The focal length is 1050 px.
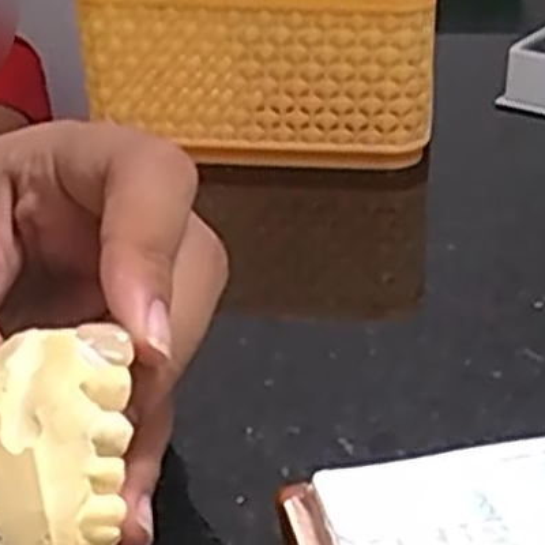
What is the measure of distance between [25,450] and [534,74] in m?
0.322

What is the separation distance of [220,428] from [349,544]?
0.074 metres

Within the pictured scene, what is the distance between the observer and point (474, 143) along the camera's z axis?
0.468 meters

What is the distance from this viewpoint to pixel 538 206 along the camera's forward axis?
1.514 ft

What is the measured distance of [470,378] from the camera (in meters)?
0.265

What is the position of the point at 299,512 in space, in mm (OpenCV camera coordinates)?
(5, 46, 198)

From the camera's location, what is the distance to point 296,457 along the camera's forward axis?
23.8 cm

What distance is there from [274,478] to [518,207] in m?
0.270

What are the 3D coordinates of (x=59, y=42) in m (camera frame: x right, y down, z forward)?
(-0.271, -0.292, 1.416)

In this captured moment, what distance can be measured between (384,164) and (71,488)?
0.250m

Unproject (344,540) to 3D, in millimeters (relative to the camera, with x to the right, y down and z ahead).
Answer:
(13, 48, 183)

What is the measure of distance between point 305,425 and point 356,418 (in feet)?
0.042

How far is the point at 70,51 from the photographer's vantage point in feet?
4.590

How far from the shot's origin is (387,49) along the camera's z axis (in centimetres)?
36.8

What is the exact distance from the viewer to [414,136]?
0.388 meters

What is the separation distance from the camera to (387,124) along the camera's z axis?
0.382 metres

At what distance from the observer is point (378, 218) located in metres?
0.398
